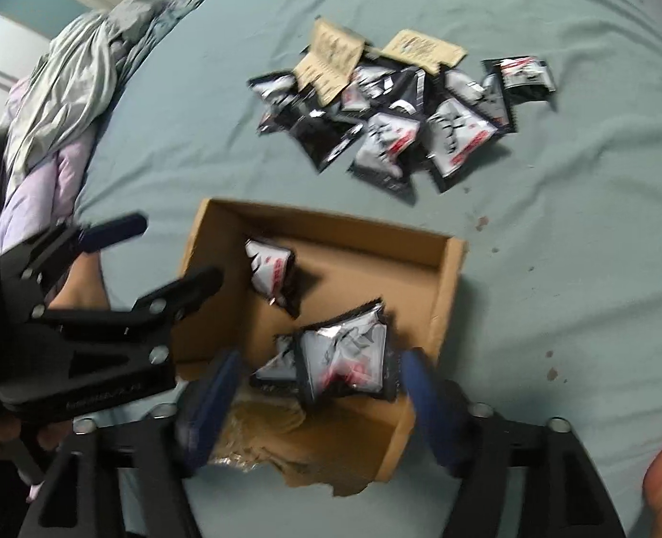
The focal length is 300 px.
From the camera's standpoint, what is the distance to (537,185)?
178 mm

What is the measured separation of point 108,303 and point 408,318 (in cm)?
45.1

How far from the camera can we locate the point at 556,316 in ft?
0.518

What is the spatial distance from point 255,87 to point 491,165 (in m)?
0.229

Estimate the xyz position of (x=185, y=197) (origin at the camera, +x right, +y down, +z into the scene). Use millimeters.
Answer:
(-169, -84, 317)

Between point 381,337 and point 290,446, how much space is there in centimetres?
7.9

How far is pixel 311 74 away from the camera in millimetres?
259

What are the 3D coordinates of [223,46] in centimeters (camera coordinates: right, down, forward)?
(-16.4, -35.3, 35.6)

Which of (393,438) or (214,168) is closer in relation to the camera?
(393,438)

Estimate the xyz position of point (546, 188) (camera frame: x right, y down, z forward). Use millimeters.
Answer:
(160, -60, 175)

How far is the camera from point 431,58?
0.225 m

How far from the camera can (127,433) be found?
6.2cm

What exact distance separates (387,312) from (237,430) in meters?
0.127

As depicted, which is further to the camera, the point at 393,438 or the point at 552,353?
the point at 552,353

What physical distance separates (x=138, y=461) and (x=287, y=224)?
0.593 ft

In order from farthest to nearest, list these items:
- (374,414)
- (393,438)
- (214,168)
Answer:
(214,168) → (374,414) → (393,438)

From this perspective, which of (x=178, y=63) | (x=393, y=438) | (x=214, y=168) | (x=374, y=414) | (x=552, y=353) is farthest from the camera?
(x=178, y=63)

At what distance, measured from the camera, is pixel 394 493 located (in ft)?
0.563

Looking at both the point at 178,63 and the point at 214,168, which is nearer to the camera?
the point at 214,168

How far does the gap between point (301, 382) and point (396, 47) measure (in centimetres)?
31.5

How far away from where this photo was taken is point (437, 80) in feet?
0.621

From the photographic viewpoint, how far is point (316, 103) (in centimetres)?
24.2

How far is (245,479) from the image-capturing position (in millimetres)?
223
